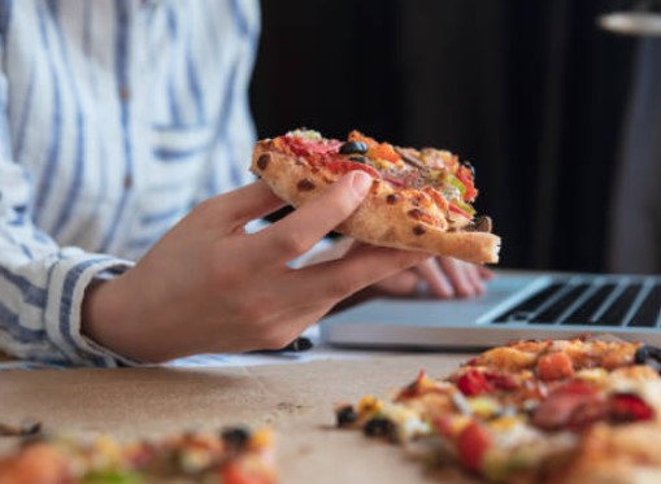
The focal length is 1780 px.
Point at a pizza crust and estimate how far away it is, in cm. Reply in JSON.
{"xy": [373, 210], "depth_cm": 81.9}
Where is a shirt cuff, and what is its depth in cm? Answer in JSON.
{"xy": [70, 308], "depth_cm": 90.4}
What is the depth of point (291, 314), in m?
0.848
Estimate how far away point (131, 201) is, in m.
1.149
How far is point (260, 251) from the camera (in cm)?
79.9
